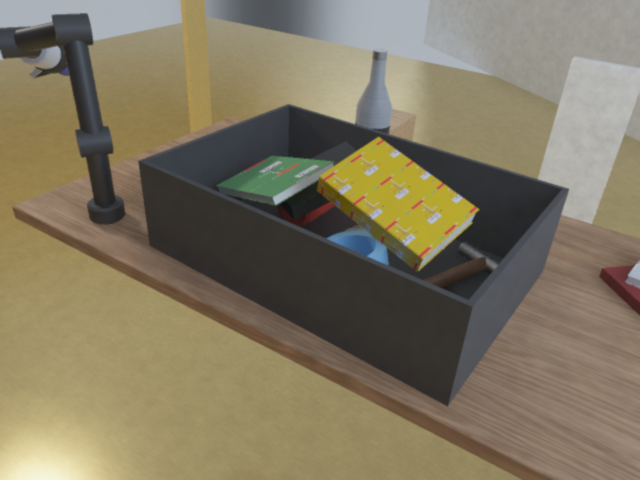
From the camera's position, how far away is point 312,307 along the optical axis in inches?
32.60

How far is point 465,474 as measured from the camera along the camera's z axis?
163.7 cm

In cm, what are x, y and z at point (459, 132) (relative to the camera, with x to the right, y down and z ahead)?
(98.0, -75.6, 394.9)

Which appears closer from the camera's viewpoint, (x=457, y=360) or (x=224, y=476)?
(x=457, y=360)

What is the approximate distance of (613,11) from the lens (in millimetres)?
3990

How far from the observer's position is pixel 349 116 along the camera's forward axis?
13.490ft

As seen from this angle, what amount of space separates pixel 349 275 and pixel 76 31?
24.53 inches

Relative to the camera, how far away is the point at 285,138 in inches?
48.83

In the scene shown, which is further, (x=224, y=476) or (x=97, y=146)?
(x=224, y=476)

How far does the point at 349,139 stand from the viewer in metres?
1.150

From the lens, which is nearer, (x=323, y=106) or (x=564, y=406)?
(x=564, y=406)

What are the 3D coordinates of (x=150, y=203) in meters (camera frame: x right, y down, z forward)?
(-0.293, -0.063, 0.973)

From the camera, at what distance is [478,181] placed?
1016 mm

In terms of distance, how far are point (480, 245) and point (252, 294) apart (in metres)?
0.452

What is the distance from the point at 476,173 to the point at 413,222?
24.8 cm

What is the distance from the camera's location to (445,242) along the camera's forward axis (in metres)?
0.845

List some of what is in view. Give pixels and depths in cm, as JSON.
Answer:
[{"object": "book", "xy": [275, 179], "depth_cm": 97.5}]

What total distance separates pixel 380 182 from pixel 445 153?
219 mm
